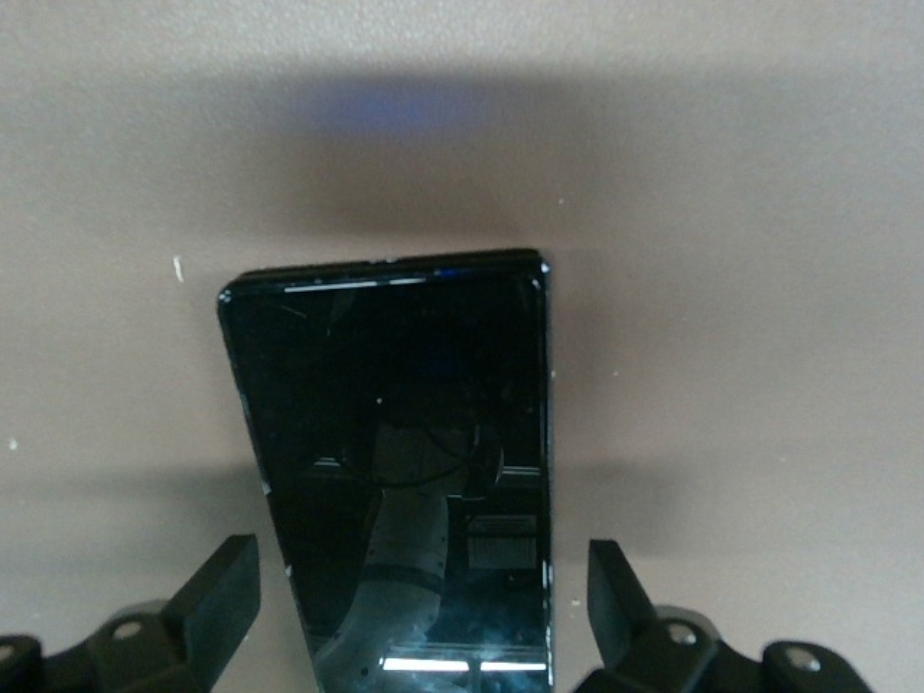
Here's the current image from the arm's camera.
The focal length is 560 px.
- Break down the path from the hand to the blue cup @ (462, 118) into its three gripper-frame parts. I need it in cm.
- There isn't a blue cup in this view.
- State the lateral offset of the phone @ (397, 462) with respect to the gripper tips. I need it in cm.
- 0.6 cm to the left.
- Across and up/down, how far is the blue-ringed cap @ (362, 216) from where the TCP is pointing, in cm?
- This photo doesn't show any blue-ringed cap.
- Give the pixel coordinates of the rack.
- I don't see any rack in this image.
